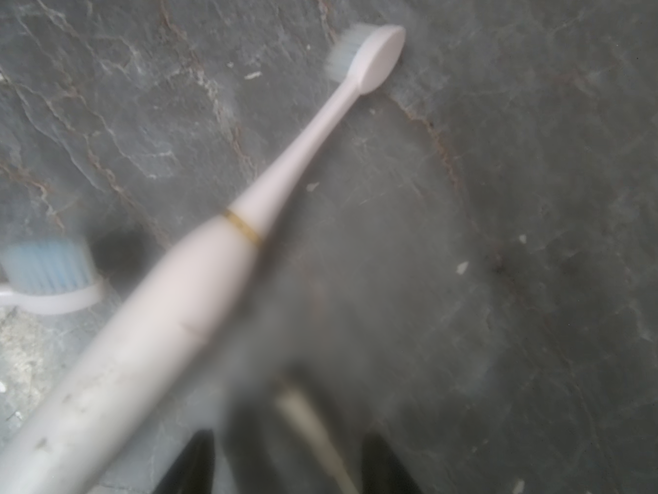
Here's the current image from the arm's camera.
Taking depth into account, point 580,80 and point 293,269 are 12.2 cm apart.
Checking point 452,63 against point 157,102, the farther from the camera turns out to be point 452,63.
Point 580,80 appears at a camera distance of 13.2 cm.
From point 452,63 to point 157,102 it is 10.0 cm.
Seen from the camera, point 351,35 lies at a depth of 11.5 cm.
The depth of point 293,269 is 10.5 cm.
